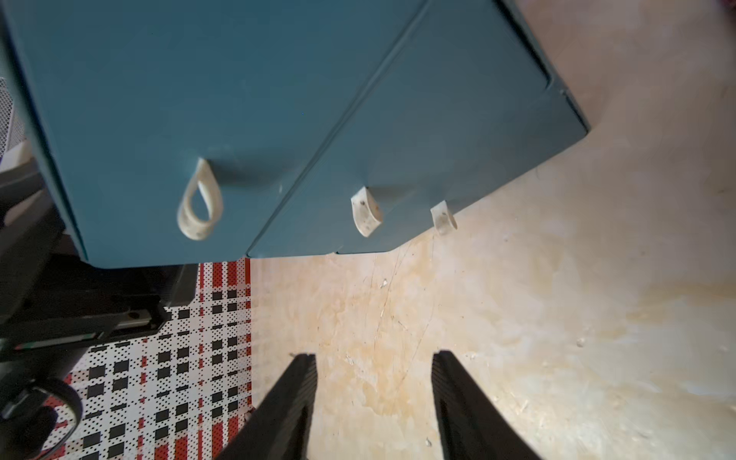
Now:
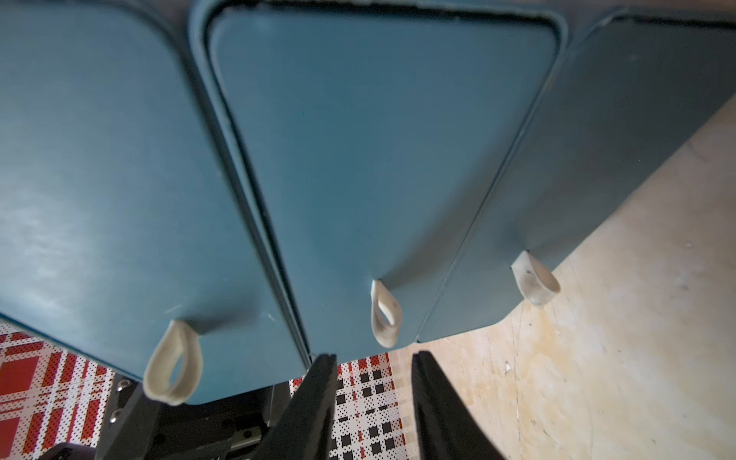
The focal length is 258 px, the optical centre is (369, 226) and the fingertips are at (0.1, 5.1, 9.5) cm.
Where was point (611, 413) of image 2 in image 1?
[446, 305]
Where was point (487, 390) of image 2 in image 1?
[360, 299]
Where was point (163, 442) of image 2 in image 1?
[30, 308]
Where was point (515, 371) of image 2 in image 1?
[389, 285]
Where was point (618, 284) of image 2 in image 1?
[476, 234]
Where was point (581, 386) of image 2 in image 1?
[433, 292]
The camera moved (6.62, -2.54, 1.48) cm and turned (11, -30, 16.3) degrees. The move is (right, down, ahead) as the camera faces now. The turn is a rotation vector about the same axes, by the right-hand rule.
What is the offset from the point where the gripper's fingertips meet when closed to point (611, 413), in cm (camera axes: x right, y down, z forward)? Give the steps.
In image 1: (446, 305)
Lens distortion: small
With the camera's turn undone = (446, 305) rotated by (-11, 30, -16.3) degrees = (707, 349)
Shift in x = 707 − 611 = 96 px
Pixels from centre = 707 − 369 = 338 px
Depth = (focal length × move right − pixels from centre × move ahead) ÷ shift = (258 × 6.62 − 338 × 1.48) ÷ 96 = (1707.96 − 500.24) ÷ 96 = 1207.72 ÷ 96 = 12.6 cm
Right of the camera ≈ 11.9 cm
Down from the camera ≈ 8.5 cm
Offset = (right, down, depth) − fingertips = (11.9, 8.5, 12.6) − (0.1, 5.1, 9.5) = (11.8, 3.4, 3.1) cm
Between the fingers? no
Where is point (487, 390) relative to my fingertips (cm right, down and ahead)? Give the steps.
In image 1: (360, 299)
Lens distortion: small
With the camera's turn undone = (360, 299) rotated by (-11, 30, -16.3) degrees = (547, 351)
Shift in x = 547 − 487 = 60 px
Pixels from centre = 547 − 369 = 178 px
Depth = (focal length × move right − pixels from centre × move ahead) ÷ shift = (258 × 6.62 − 178 × 1.48) ÷ 60 = (1707.96 − 263.44) ÷ 60 = 1444.52 ÷ 60 = 24.1 cm
Right of the camera ≈ 11.0 cm
Down from the camera ≈ 14.2 cm
Offset = (right, down, depth) − fingertips = (11.0, 14.2, 24.1) − (0.1, 5.1, 9.5) = (10.9, 9.1, 14.6) cm
Between the fingers? no
